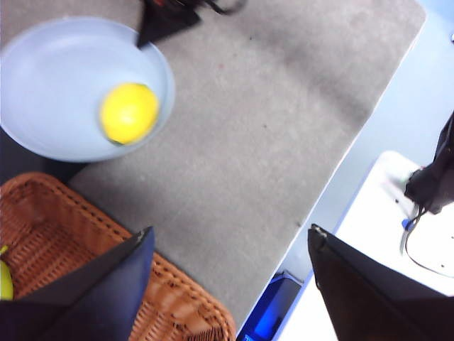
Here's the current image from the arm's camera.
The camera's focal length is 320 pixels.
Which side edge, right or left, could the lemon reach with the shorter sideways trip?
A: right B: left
B: left
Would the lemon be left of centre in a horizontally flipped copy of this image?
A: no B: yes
A: no
